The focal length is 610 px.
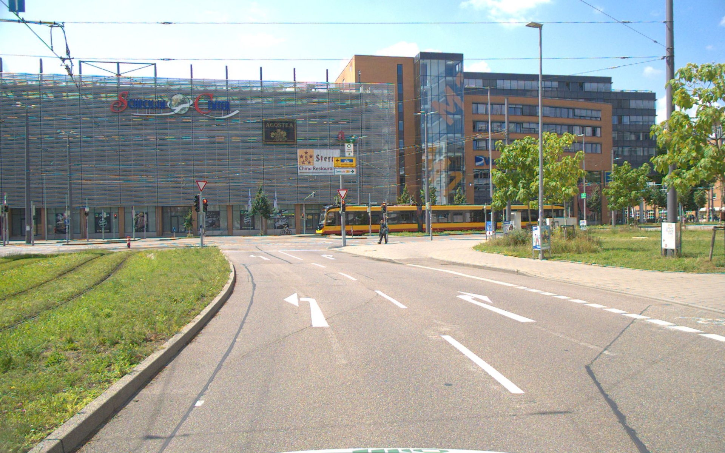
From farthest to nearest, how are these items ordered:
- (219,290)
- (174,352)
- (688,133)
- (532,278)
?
1. (688,133)
2. (532,278)
3. (219,290)
4. (174,352)

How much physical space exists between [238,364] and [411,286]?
9.40 m

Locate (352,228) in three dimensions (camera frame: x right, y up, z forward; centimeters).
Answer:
(-188, -60, 7096)

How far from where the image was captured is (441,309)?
11282 mm

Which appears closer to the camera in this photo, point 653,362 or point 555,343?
point 653,362

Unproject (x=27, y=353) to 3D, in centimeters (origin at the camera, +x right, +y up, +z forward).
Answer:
(-381, -140, 683)

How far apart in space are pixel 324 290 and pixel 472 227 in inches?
2568

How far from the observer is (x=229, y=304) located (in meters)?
12.2

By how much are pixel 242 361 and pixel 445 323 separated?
3.85 meters

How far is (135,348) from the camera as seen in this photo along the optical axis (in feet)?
21.9

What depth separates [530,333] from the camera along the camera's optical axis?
8.73 meters

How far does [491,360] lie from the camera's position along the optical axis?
7.03 m

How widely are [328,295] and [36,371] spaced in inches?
311

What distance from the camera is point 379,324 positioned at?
31.8 feet

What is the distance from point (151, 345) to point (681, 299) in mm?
10194

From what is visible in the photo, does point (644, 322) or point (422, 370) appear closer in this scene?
point (422, 370)

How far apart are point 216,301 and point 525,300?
622 centimetres

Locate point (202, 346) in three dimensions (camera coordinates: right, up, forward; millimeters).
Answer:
(-2144, -1527, 7878)

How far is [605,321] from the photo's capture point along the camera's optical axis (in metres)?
10.1

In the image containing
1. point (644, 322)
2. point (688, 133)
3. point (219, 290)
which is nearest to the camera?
point (644, 322)

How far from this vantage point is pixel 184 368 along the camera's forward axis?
6.61 metres

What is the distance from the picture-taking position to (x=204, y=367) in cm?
674
